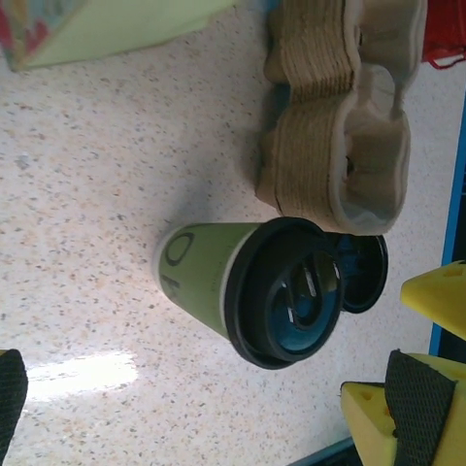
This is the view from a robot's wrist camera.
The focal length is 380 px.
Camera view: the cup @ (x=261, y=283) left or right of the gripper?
Right!

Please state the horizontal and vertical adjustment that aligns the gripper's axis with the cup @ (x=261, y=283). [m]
Right: 0.028 m; down: 0.037 m.

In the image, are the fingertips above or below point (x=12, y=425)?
Above.

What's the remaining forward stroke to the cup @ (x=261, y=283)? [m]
0.091 m.

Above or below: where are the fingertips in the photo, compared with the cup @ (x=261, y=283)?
Below.

